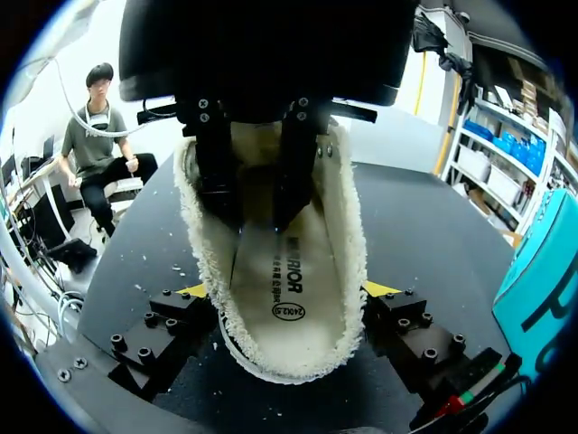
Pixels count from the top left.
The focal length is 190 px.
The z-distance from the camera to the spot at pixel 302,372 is 62 millimeters.
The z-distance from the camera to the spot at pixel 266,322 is 84 millimeters.
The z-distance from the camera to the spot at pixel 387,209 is 239 millimeters.
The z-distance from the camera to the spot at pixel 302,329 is 81 millimeters.
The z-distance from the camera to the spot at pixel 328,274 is 110 millimeters.
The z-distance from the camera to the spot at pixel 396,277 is 146 millimeters.
